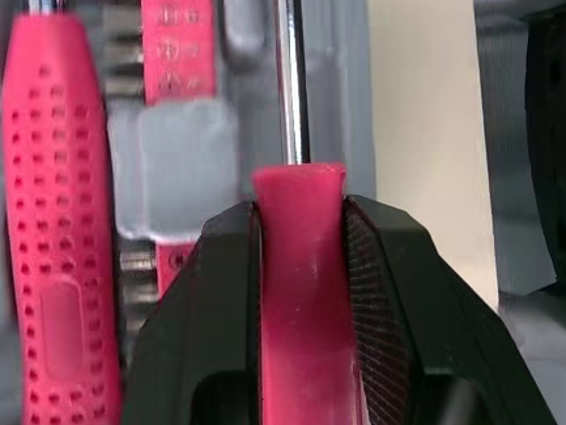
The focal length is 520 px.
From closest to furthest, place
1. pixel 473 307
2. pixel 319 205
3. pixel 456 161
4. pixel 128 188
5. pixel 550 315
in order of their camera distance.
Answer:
pixel 473 307
pixel 319 205
pixel 128 188
pixel 456 161
pixel 550 315

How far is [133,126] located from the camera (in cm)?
11.4

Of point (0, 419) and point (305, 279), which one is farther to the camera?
point (0, 419)

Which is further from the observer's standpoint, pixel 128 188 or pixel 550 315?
pixel 550 315

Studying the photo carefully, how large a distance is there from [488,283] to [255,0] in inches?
4.12

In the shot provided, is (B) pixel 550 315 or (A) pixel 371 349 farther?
(B) pixel 550 315

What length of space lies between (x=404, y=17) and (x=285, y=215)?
81 mm

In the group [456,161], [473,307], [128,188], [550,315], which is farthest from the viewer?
[550,315]

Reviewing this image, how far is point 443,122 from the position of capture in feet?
0.483

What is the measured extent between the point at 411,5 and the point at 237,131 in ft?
0.216

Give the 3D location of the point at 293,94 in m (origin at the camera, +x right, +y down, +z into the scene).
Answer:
(0.002, -0.024, 0.102)

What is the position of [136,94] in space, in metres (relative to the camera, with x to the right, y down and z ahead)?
(-0.034, -0.028, 0.117)

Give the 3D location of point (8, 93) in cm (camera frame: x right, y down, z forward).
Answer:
(-6.1, -2.6, 10.9)

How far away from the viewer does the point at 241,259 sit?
0.246ft

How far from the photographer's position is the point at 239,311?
0.066m

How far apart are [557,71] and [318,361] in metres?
0.226

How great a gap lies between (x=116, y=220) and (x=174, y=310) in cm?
5.7

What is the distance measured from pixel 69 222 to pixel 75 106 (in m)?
0.026

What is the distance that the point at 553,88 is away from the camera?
0.255 m

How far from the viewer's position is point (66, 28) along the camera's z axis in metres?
0.110

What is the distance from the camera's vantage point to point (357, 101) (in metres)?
0.119

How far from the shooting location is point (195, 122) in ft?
0.375

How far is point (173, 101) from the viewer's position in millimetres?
113
